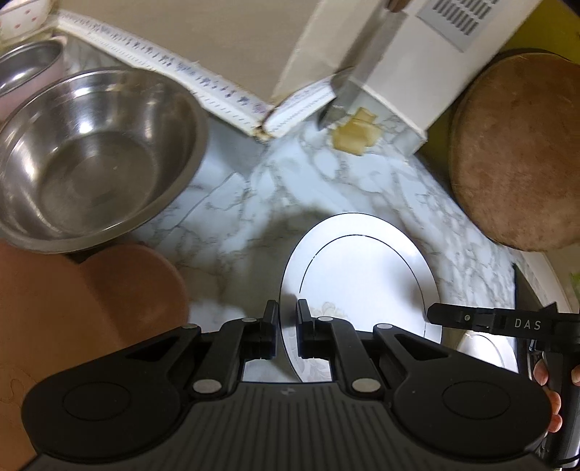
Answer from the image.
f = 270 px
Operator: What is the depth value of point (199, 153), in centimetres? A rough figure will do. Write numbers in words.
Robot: seventeen centimetres
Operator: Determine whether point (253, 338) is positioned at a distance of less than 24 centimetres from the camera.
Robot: yes
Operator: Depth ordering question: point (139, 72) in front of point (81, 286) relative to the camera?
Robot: no
